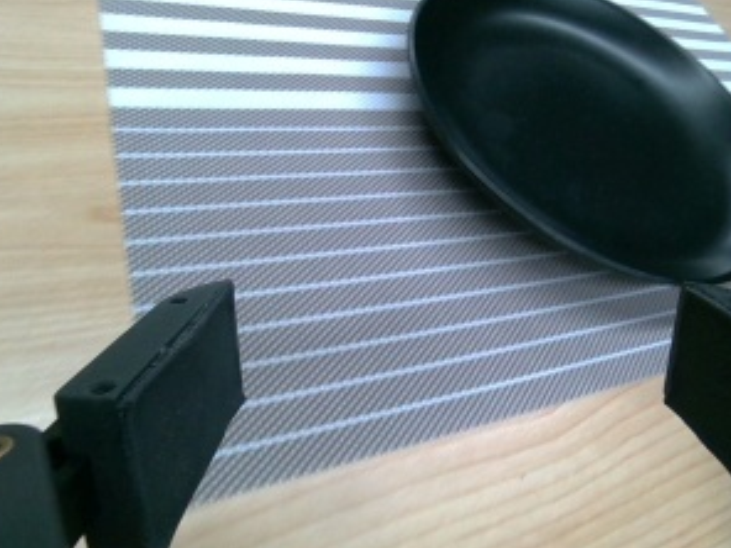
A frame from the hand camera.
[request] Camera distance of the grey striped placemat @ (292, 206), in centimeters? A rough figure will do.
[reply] 21
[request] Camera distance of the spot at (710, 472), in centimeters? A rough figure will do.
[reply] 20
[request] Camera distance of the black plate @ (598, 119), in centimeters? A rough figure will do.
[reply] 29
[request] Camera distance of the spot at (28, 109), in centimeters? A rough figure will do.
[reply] 20
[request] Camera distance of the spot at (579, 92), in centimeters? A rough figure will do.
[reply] 29
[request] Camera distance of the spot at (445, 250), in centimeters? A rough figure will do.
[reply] 22
